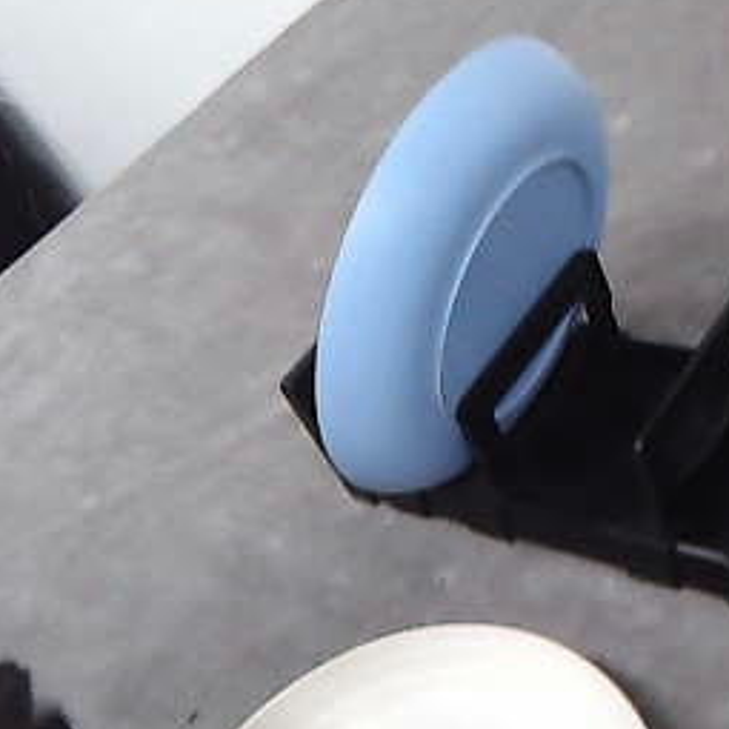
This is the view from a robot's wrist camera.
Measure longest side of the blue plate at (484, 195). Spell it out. Eighteen centimetres.
